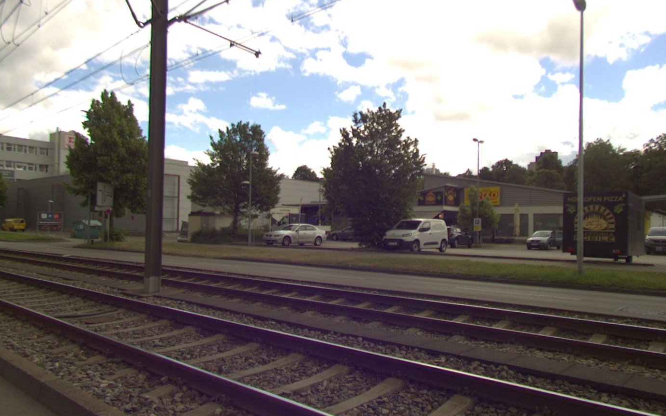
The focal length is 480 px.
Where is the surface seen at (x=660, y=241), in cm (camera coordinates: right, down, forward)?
(2157, 215, 3176)

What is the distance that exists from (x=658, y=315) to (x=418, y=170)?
19532 millimetres

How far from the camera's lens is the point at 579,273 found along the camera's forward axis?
14.7 meters

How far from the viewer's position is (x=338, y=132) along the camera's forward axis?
89.2 feet

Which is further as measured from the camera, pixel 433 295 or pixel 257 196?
pixel 257 196

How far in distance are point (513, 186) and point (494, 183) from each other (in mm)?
2038

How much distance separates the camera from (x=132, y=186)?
37.4m

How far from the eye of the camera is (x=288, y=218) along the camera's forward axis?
4077 centimetres

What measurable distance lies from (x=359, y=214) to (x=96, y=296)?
19.7 meters

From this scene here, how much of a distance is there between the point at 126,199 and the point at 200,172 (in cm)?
673

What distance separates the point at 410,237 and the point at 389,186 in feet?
17.6

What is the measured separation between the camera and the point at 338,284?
12.8 meters

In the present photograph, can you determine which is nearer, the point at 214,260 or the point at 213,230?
the point at 214,260

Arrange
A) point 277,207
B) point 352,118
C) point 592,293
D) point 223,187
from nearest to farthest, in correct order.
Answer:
point 592,293 → point 352,118 → point 223,187 → point 277,207

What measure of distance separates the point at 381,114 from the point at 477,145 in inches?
594

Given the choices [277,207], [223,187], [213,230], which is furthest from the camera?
[277,207]

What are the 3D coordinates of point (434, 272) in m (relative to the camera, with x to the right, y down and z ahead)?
(3.54, 2.19, 16.88)

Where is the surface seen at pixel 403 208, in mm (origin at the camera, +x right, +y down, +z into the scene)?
(3912, 32, 26882)

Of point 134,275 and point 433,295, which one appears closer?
point 433,295

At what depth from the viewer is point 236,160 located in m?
34.2

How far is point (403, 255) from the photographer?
23621 mm

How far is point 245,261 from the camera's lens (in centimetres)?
2348

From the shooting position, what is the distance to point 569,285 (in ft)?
45.4
